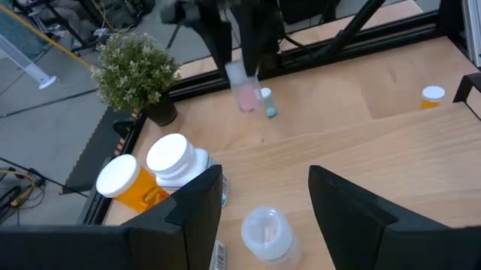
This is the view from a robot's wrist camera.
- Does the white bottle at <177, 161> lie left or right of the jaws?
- left
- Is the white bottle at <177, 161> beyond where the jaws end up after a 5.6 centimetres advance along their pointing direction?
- yes
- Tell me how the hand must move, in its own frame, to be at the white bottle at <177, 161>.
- left: 6.2 centimetres, down: 3.0 centimetres, forward: 8.0 centimetres
